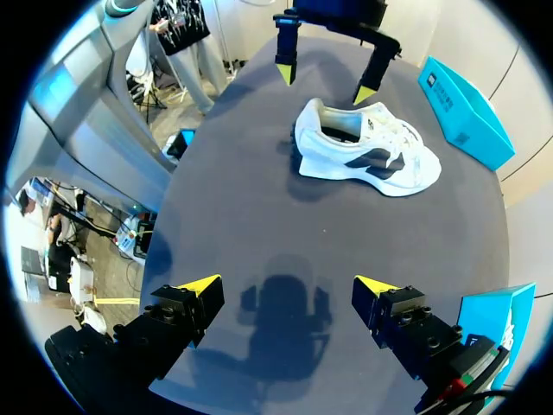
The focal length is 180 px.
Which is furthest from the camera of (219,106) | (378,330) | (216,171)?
(219,106)

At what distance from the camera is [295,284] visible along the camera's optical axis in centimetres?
25.0

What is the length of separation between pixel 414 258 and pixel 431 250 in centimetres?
4.8

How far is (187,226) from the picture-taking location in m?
0.281

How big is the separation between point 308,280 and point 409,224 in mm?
205

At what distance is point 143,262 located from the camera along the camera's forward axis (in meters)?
0.676

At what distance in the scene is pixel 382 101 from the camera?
376 mm

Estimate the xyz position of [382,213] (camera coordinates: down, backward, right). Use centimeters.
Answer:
(0.2, -28.0, 15.9)

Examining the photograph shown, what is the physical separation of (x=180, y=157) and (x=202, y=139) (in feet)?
2.308

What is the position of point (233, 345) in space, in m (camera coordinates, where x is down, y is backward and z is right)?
(0.207, -0.219, -0.085)

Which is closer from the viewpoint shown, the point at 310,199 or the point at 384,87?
the point at 310,199

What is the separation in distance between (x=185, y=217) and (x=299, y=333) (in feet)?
0.881

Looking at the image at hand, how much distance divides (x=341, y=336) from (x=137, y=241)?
99.3cm

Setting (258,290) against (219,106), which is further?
(219,106)

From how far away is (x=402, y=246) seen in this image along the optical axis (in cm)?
26.1

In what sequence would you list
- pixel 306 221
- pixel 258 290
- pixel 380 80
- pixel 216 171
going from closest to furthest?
1. pixel 380 80
2. pixel 258 290
3. pixel 306 221
4. pixel 216 171

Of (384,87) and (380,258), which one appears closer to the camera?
(380,258)

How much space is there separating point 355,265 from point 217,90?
5.820 ft

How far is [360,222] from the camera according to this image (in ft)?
0.906

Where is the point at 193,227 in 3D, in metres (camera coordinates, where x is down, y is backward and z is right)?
(0.026, -0.280, -0.161)

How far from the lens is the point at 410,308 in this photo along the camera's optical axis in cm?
6.3

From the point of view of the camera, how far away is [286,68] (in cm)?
17.1

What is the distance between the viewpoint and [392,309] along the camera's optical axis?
0.063 metres
